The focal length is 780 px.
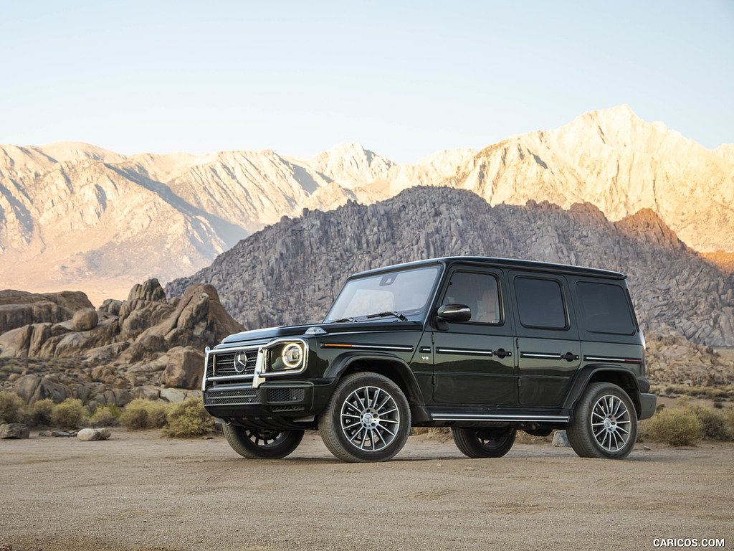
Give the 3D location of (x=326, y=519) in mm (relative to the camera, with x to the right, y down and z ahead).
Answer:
(-278, 1669, 5359)

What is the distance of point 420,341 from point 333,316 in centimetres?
181

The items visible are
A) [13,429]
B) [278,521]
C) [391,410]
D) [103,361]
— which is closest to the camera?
[278,521]

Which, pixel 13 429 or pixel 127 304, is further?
pixel 127 304

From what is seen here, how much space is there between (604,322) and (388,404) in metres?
3.76

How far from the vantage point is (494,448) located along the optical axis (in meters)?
11.4

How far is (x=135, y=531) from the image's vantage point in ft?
16.0

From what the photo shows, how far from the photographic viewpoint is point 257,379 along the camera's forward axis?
28.6 ft

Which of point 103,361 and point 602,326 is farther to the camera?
point 103,361

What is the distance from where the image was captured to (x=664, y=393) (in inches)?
1832

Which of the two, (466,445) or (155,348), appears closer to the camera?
(466,445)

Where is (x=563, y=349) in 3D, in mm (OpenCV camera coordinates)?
(2559, 968, 10203)

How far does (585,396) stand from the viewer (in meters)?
10.4

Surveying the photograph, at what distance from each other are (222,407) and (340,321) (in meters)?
1.81

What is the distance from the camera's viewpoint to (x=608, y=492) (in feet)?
22.7

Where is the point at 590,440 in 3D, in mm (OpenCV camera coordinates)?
(2915, 2141, 10172)

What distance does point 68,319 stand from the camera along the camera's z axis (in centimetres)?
6031

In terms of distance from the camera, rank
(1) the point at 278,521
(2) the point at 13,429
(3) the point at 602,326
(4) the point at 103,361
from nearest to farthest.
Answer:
(1) the point at 278,521 → (3) the point at 602,326 → (2) the point at 13,429 → (4) the point at 103,361

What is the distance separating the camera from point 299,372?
848cm

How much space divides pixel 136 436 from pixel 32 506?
13854 millimetres

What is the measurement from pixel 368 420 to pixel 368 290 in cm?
212

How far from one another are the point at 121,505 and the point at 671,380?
6681cm

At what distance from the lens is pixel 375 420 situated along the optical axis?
28.9 feet
